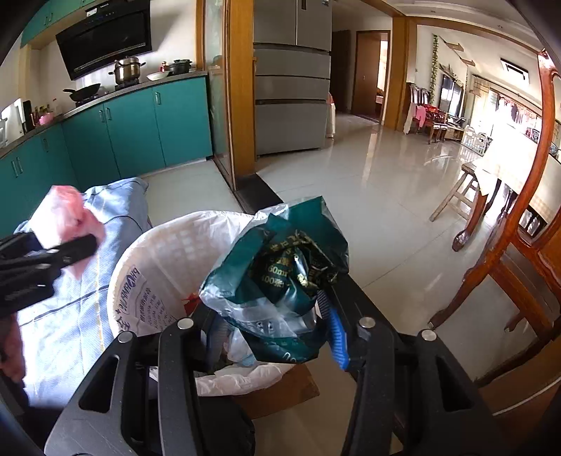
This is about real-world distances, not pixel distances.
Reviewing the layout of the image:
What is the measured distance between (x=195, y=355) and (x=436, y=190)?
209.6 cm

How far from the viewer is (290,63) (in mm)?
1375

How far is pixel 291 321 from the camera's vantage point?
0.249 feet

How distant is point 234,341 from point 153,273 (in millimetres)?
167

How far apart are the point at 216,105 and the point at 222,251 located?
1.34 metres

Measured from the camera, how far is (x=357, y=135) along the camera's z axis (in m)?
2.65

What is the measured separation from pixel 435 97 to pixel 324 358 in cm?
540.9

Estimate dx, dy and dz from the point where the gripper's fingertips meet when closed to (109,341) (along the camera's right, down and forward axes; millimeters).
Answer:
(-190, 91, 31)

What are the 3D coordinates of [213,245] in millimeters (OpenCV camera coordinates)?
(-115, 33, 378)

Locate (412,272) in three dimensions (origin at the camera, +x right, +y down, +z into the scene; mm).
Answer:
(635, 211, 863)

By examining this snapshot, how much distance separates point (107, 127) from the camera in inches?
45.46

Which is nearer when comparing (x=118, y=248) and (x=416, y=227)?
(x=118, y=248)

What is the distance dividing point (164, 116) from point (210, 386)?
1785mm

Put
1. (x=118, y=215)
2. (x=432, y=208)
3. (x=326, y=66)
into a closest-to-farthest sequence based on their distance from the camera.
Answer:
(x=118, y=215)
(x=432, y=208)
(x=326, y=66)

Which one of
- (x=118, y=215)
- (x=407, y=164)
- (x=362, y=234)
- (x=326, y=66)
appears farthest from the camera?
(x=407, y=164)

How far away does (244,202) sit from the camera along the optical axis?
4.119ft

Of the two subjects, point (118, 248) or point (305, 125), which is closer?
point (118, 248)

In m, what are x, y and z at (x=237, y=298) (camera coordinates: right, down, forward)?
(-0.014, 0.024, 0.071)

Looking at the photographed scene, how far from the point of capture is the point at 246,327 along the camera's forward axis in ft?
0.25

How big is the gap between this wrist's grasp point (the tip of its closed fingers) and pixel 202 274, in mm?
307

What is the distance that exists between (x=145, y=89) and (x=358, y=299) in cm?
183.6

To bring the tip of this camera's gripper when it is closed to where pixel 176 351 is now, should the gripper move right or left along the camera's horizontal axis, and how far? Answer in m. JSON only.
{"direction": "left", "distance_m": 0.034}

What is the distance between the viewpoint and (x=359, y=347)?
0.06m

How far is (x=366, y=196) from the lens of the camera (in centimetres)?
138.5

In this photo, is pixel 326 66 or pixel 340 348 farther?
pixel 326 66

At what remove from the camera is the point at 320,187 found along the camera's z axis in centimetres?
146.0

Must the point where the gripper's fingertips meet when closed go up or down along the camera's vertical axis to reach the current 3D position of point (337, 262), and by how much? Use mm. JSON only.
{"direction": "up", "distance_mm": 21}
